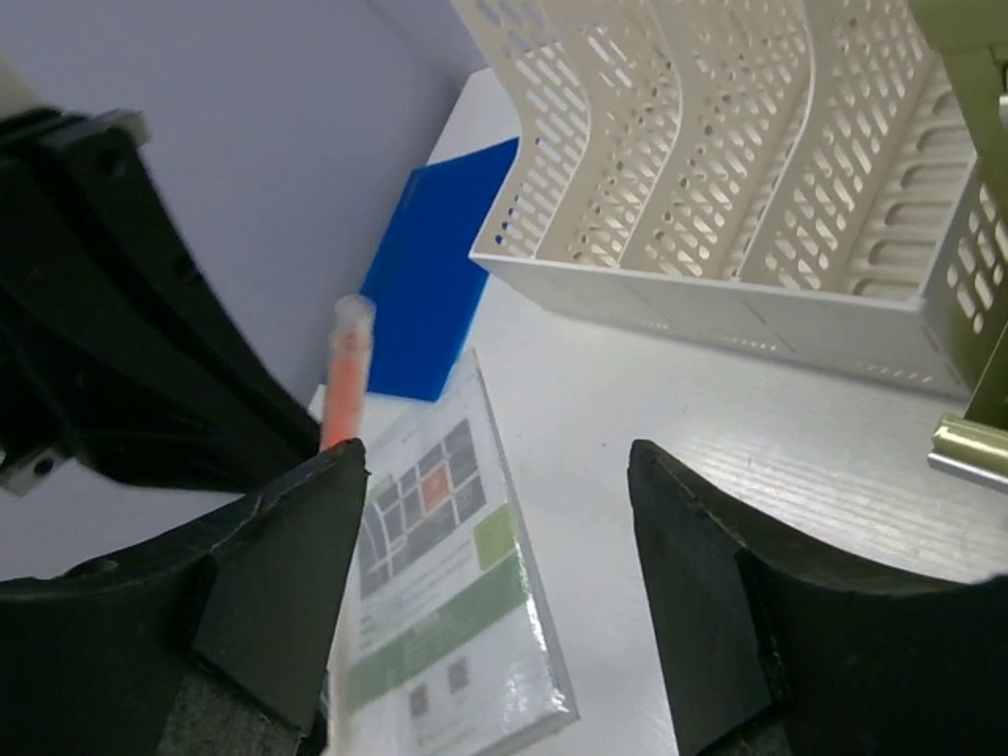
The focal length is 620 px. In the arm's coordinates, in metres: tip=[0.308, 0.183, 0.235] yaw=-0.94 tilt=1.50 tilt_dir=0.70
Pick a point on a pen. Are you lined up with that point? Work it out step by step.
Pen: at (344, 378)
Where the gripper would land if lowered vertically: (853, 613)
Offset right in the image ≈ -0.013 m
Offset up in the image ≈ 0.011 m
Image right, in the arm's axes = (cos(yaw), sin(yaw)) = (cos(-0.94), sin(-0.94)) = (0.590, -0.808)
Image up, in the arm's axes = (-sin(yaw), cos(yaw)) = (0.808, 0.590)
Move = offset right * image right + offset up * image up = -0.013 * (0.590, -0.808) + 0.011 * (0.808, 0.590) = (0.001, 0.017) m
Target = tip + move = (0.308, 0.183) + (0.001, 0.017) = (0.309, 0.200) m
Length of the move = sqrt(0.001^2 + 0.017^2) = 0.017 m
Lined up (within 0.02 m)? 0.017 < 0.02, so yes
